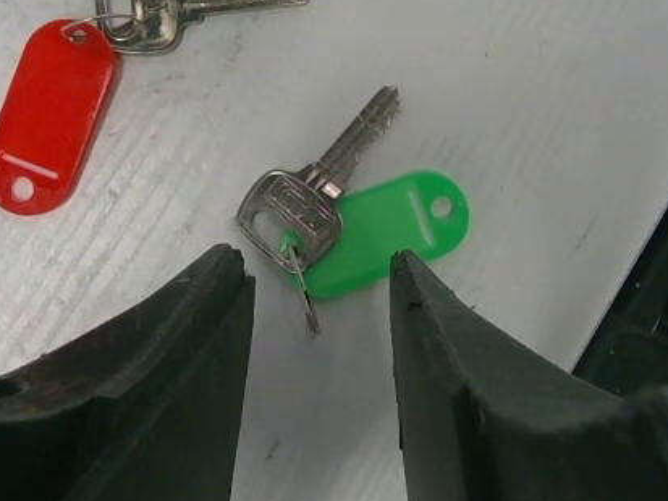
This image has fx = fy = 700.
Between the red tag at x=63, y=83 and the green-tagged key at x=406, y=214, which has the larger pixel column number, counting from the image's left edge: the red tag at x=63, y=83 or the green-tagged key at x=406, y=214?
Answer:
the green-tagged key
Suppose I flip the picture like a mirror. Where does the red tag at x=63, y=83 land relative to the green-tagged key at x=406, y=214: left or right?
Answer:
right
